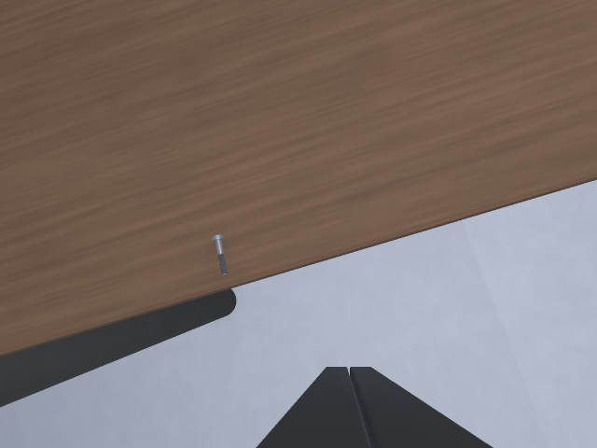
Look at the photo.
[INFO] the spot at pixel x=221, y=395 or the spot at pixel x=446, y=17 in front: The spot at pixel x=446, y=17
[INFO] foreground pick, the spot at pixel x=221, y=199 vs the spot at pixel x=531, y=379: The spot at pixel x=221, y=199
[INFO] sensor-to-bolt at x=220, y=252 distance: 153 mm
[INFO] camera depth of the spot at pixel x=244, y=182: 162 mm
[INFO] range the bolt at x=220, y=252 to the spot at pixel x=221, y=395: 919 mm
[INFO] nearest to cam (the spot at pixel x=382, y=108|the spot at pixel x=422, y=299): The spot at pixel x=382, y=108
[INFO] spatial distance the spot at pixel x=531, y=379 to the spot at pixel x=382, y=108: 1001 mm
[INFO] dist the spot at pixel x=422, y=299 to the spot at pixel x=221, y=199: 864 mm
